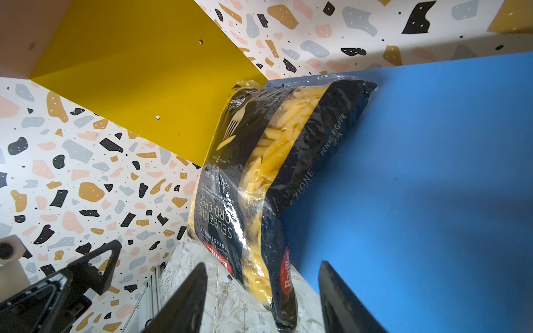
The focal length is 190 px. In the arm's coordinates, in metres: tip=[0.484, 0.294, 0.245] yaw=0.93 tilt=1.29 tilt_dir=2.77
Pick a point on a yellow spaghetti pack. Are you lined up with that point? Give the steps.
Yellow spaghetti pack: pixel (282, 128)
Where the gripper would land if lowered straight down: (332, 291)
Gap right in the picture: about 0.013 m (as if seen from straight overhead; perspective puts the point's pixel left of the landing spot)
Gap up in the picture: about 0.107 m
Picture right, in the arm's axes = (cos(yaw), sin(yaw)) = (cos(0.93), sin(0.93)) = (0.598, 0.802)
Picture up, in the arm's axes = (-sin(yaw), cos(yaw)) = (-0.802, 0.598)
Move = gap right * picture right + gap up * picture up = 0.013 * (0.598, 0.802) + 0.107 * (-0.802, 0.598) = (-0.078, 0.074) m
Target = tip + move = (0.484, 0.294) + (-0.078, 0.074) = (0.406, 0.368) m
Length of the move = sqrt((-0.078)^2 + 0.074^2) = 0.108 m
Lined up (within 0.02 m)? 0.108 >= 0.02, so no
